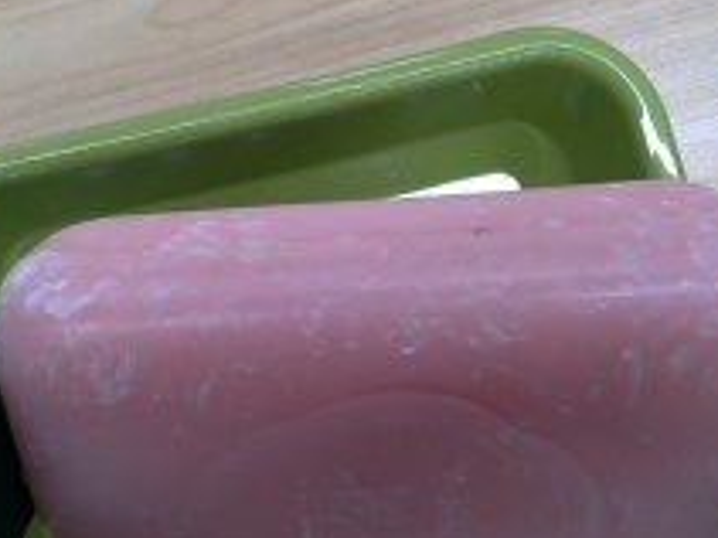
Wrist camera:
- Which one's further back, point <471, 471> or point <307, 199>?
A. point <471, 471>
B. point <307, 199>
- B. point <307, 199>
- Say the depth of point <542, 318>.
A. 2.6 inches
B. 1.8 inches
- A. 2.6 inches
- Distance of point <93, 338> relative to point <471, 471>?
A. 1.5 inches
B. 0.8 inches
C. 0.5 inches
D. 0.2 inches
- A. 1.5 inches
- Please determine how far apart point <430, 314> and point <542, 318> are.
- 0.4 inches.
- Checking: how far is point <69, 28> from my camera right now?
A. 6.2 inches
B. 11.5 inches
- A. 6.2 inches
